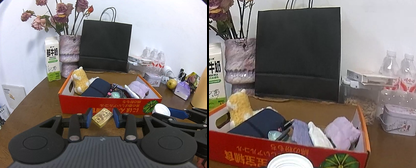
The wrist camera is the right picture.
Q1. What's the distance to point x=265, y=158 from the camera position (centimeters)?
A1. 26.3

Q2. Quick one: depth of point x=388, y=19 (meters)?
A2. 0.546

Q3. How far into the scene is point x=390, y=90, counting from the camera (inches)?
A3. 20.8

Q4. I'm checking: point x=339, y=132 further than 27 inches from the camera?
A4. No

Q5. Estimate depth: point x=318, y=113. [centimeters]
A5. 47.0

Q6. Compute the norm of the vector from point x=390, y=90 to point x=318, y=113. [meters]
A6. 0.240

